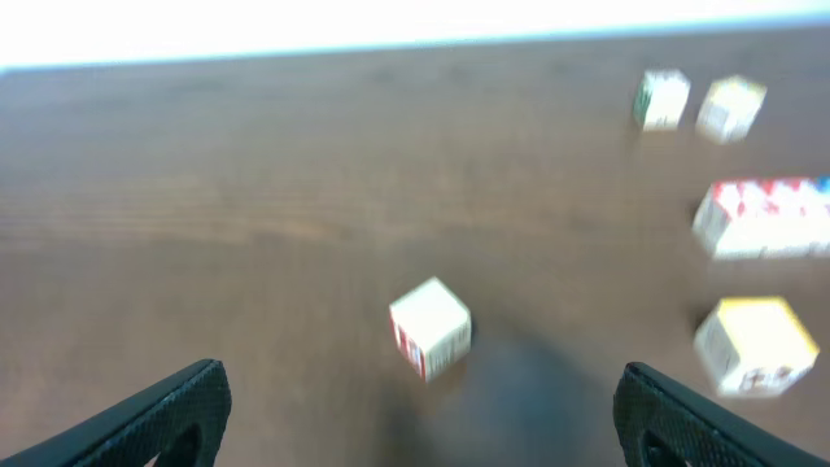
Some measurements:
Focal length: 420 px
the depth at the block seen at (428,313)? Report lengths in cm. A rough figure will do. Leave out the unit.
Answer:
21
Does the block seen at (428,313) measure less than 8.1 cm from side to side? Yes or no?
Answer:
Yes.
